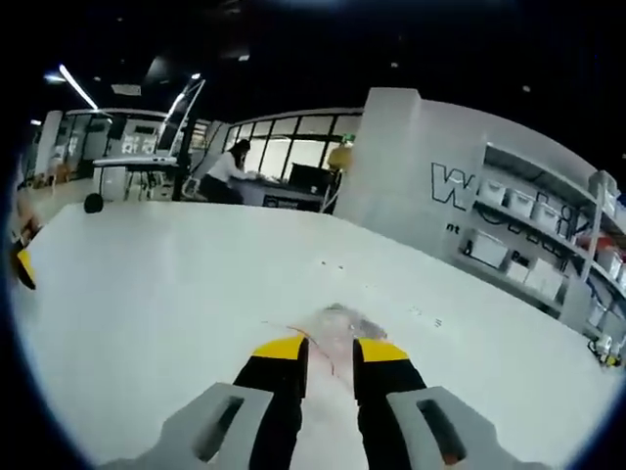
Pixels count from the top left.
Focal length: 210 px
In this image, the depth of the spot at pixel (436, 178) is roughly 2.24 meters.
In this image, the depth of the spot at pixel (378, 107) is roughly 2.37 meters.
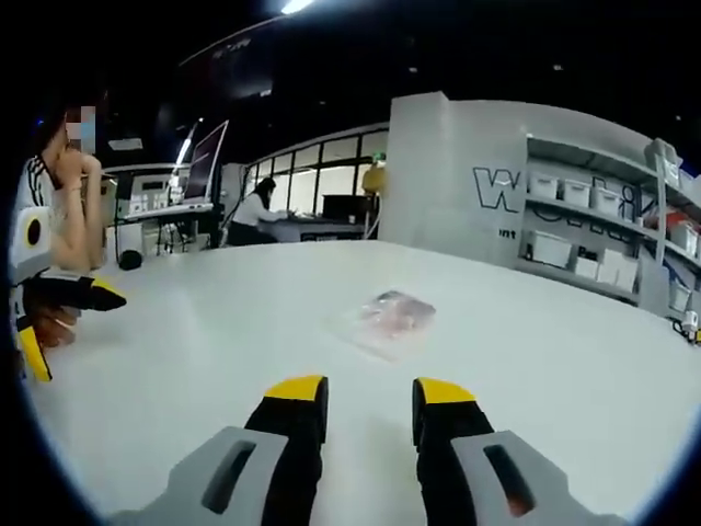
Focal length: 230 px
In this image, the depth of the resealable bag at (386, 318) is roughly 0.28 meters.
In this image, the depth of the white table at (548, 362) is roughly 0.19 meters.
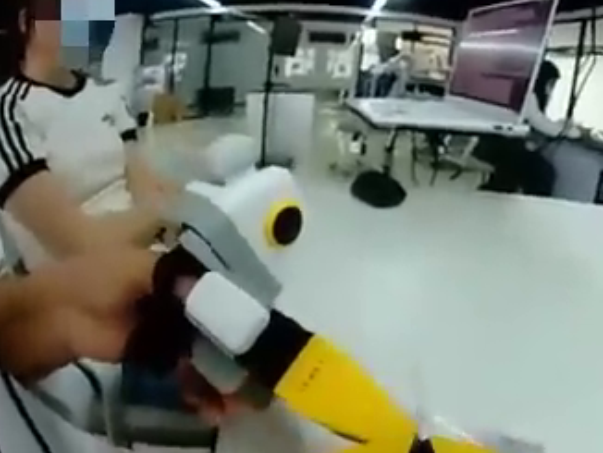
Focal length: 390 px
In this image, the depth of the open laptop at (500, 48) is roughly 0.62 meters.
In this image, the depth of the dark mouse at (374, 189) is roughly 0.57 meters.
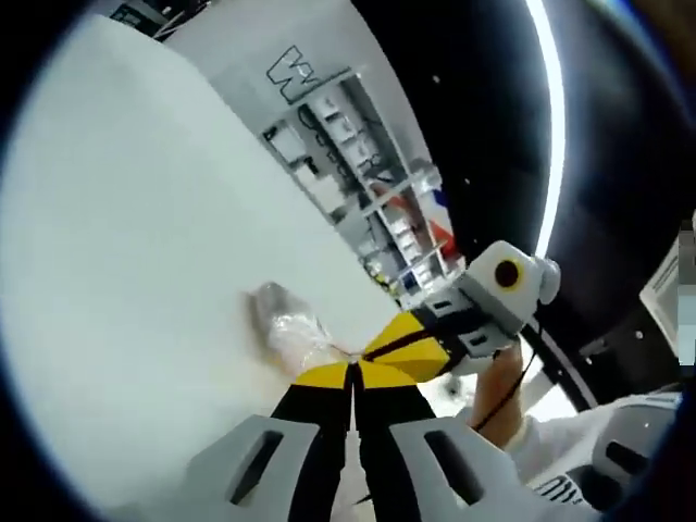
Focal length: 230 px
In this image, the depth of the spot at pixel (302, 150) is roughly 2.30 meters.
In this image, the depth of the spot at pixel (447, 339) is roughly 0.16 meters.
